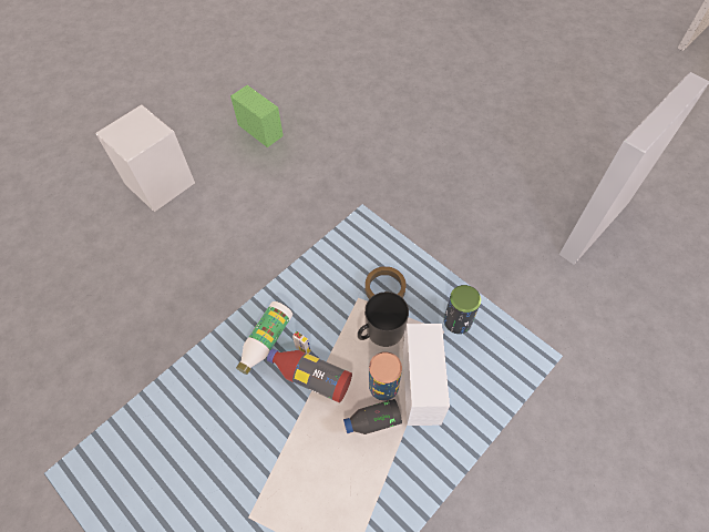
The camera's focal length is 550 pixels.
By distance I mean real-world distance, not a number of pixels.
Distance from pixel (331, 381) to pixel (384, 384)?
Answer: approximately 119 millimeters
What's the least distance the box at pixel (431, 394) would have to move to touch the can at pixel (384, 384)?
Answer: approximately 13 millimeters
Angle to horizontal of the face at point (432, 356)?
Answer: approximately 0°
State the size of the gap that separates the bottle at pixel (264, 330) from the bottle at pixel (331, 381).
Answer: approximately 8 millimeters
